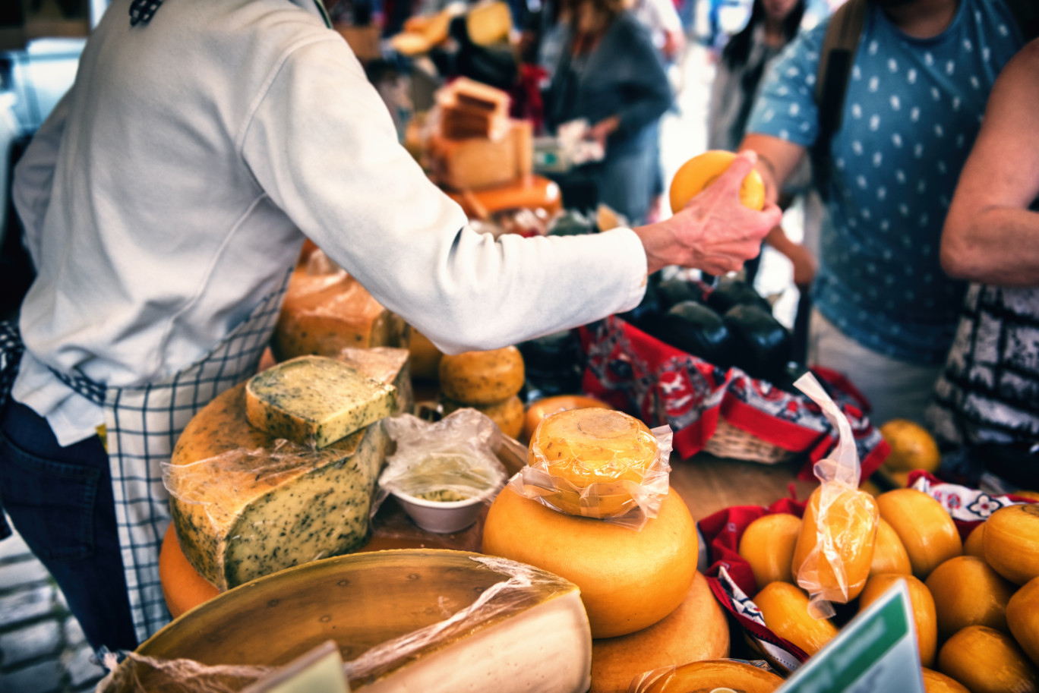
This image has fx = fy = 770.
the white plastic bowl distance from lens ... 90.5cm
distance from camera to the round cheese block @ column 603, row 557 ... 75.6cm
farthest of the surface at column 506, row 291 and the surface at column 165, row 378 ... the surface at column 165, row 378
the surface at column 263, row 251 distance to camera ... 99.2cm
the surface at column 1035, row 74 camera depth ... 104.8cm
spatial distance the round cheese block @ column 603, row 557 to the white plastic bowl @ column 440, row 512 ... 22.9cm
